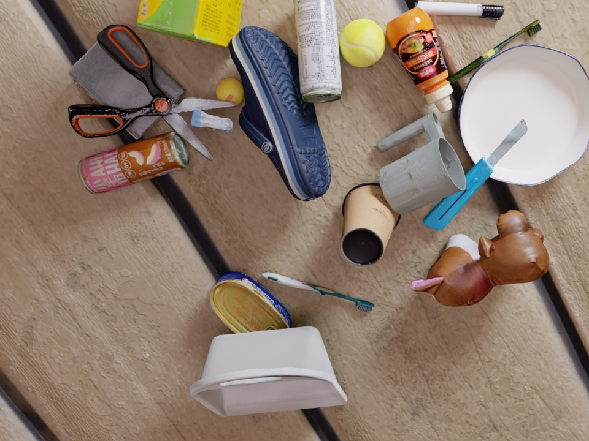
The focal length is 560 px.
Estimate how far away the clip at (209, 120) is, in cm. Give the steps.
Edge pixels: (191, 117), (233, 125)
Physical size ≈ 5.9 cm
Size in pixels = sqrt((233 - 191)^2 + (125 - 117)^2) = 43 px
Depth = focal length * physical size / size in pixels = 560 * 5.9 / 43 = 76.8 cm
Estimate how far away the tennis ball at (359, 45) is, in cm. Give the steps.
Edge pixels: (362, 18), (362, 67)
Physical size ≈ 6.9 cm
Size in pixels = 67 - 18 = 49 px
Depth = focal length * physical size / size in pixels = 560 * 6.9 / 49 = 78.9 cm
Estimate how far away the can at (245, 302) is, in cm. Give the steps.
Edge pixels: (225, 273), (281, 328)
Physical size ≈ 12.7 cm
Size in pixels = sqrt((281 - 225)^2 + (328 - 273)^2) = 78 px
Depth = focal length * physical size / size in pixels = 560 * 12.7 / 78 = 91.2 cm
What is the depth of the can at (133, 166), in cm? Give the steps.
Edge pixels: (79, 178), (186, 146)
Physical size ≈ 16.4 cm
Size in pixels = sqrt((186 - 79)^2 + (178 - 146)^2) = 112 px
Depth = focal length * physical size / size in pixels = 560 * 16.4 / 112 = 82.0 cm
